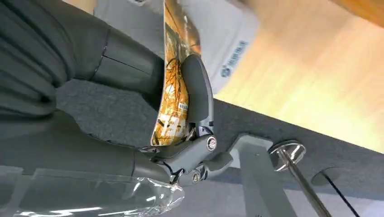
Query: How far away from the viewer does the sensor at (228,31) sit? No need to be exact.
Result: Around 6 in.
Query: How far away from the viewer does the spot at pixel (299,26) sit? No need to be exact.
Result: Around 8 in.
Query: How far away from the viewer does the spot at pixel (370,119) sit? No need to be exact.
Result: Around 12 in.
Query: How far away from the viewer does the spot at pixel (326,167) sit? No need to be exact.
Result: Around 79 in.
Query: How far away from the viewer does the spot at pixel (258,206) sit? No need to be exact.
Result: Around 46 in.
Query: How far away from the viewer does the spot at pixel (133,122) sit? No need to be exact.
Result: Around 47 in.
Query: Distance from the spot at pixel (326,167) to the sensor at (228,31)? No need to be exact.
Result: Around 93 in.
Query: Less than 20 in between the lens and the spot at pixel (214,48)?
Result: Yes.
